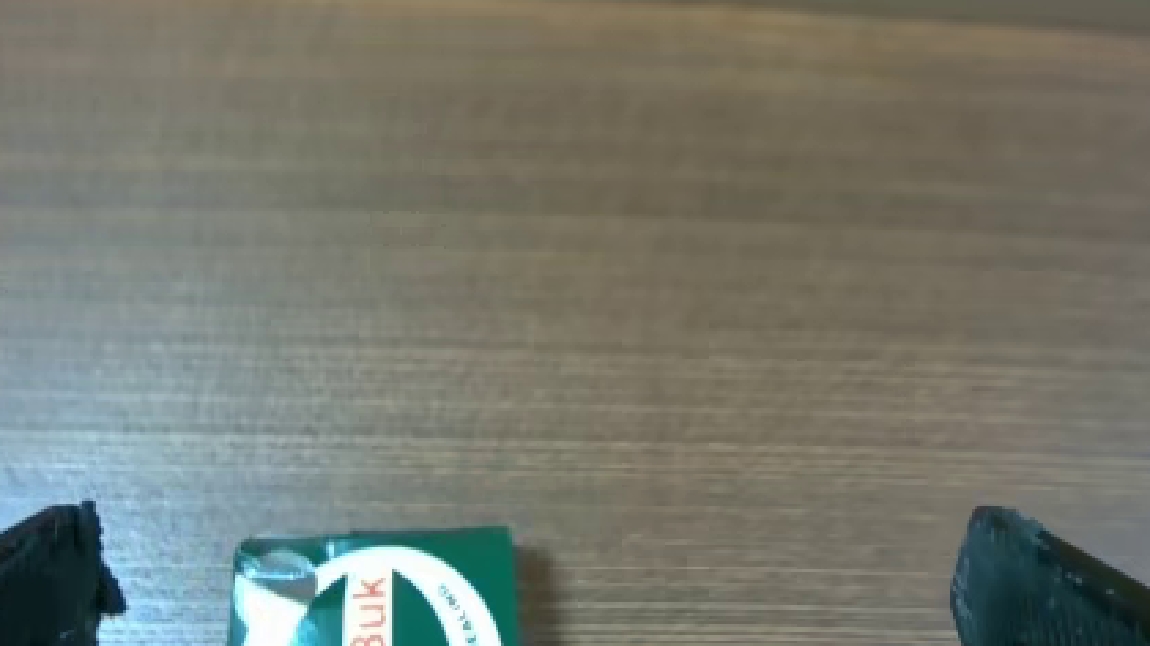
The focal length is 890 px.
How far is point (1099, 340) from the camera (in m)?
0.26
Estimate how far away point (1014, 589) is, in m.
0.08
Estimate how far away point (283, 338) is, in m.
0.26
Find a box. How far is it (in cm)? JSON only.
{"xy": [373, 611], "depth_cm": 19.0}
